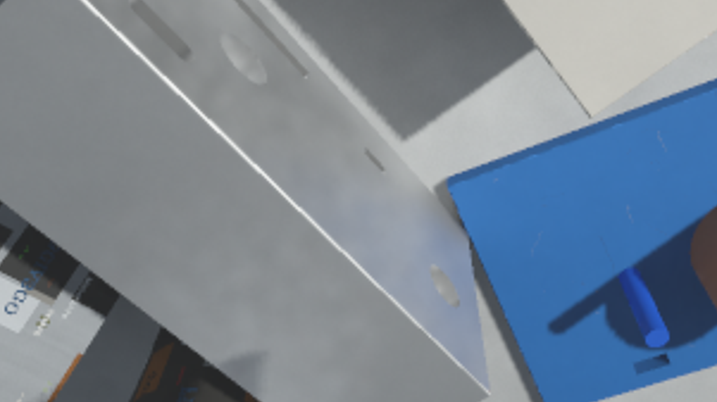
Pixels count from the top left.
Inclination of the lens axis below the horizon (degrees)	60
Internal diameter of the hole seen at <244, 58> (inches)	0.7
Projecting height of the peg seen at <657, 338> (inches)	1.6
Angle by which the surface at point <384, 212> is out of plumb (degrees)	0
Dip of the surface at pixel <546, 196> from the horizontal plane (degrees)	0
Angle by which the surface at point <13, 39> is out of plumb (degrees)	90
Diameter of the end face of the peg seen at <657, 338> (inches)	0.4
